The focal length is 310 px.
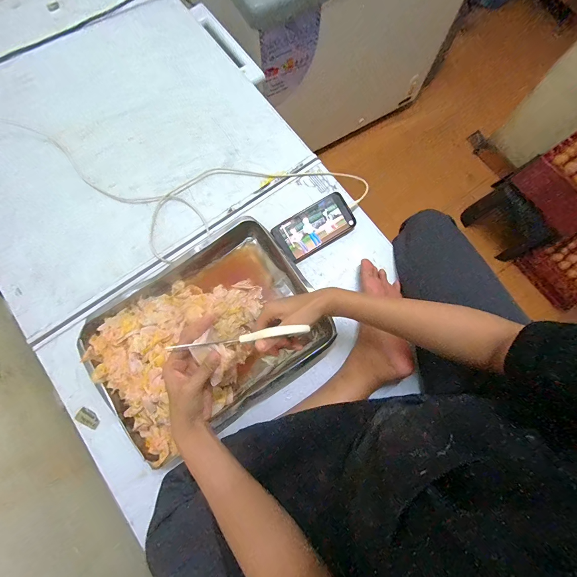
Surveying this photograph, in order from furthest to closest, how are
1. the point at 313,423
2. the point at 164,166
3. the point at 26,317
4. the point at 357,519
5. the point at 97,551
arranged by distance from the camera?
the point at 164,166, the point at 26,317, the point at 97,551, the point at 313,423, the point at 357,519

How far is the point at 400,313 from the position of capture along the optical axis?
421mm

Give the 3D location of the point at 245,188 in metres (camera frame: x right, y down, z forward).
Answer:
(-0.090, -0.210, 0.653)

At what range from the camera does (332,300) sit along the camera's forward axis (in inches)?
17.62

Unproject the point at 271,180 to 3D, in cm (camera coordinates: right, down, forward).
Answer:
(-3.7, -22.9, 66.1)

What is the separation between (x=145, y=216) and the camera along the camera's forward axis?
2.104ft

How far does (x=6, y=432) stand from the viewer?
528 mm

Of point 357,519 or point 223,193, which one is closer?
point 357,519

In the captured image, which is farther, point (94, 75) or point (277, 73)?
point (277, 73)

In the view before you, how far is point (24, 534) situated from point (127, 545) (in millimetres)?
198

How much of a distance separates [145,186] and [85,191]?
0.405ft

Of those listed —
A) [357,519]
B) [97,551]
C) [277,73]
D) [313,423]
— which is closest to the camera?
[357,519]

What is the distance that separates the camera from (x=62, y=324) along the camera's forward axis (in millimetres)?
589

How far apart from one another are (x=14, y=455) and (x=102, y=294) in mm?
295

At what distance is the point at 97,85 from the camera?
28.50 inches

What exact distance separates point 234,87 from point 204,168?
22.0 centimetres

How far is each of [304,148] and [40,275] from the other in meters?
0.599

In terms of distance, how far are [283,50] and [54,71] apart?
654mm

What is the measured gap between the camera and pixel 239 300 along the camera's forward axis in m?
0.578

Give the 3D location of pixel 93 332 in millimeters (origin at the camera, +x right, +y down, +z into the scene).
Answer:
(-340, 77, 544)

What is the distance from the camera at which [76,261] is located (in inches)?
24.84

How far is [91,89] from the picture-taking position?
0.721 m

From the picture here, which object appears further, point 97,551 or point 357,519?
point 97,551
